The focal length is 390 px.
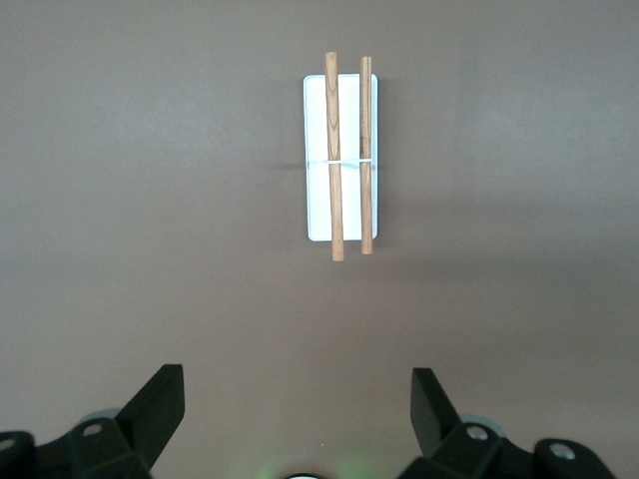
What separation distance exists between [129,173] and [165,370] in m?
0.523

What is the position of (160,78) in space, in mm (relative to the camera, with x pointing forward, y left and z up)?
(553, 234, 238)

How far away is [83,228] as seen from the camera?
59.8 cm

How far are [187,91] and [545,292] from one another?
637mm

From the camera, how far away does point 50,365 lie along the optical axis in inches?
25.44

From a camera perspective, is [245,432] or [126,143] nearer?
[126,143]

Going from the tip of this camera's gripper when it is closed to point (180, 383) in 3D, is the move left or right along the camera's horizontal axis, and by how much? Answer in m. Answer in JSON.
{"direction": "left", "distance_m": 0.045}

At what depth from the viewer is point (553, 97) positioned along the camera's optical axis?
561 millimetres

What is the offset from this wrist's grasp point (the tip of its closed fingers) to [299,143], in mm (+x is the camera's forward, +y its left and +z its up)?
(409, 25, 211)

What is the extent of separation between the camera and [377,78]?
0.555 metres

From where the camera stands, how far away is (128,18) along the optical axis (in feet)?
1.758

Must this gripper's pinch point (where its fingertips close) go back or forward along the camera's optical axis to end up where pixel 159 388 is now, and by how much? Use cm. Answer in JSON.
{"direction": "back", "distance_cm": 3.5}

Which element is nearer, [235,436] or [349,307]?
[349,307]

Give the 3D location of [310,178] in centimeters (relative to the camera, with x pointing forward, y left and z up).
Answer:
(57.2, 1.9, 9.7)

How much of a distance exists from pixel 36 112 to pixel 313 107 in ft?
1.328

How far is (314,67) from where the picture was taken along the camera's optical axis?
0.552 metres

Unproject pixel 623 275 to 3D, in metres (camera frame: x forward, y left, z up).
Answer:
(0.618, -0.485, -0.052)

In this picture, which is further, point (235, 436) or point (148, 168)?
point (235, 436)

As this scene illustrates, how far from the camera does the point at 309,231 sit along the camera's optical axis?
59.1cm

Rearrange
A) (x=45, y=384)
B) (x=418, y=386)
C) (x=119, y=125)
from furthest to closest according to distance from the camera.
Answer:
(x=45, y=384) > (x=119, y=125) > (x=418, y=386)

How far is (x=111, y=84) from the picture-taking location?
55.4 centimetres

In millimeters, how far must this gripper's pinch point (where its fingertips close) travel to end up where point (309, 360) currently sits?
501

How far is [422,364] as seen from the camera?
649 mm

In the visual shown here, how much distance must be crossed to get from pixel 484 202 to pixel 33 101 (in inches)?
26.99

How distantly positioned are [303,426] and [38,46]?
71.4cm

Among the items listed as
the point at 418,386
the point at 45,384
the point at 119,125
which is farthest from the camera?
the point at 45,384

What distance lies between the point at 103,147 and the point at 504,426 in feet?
2.638
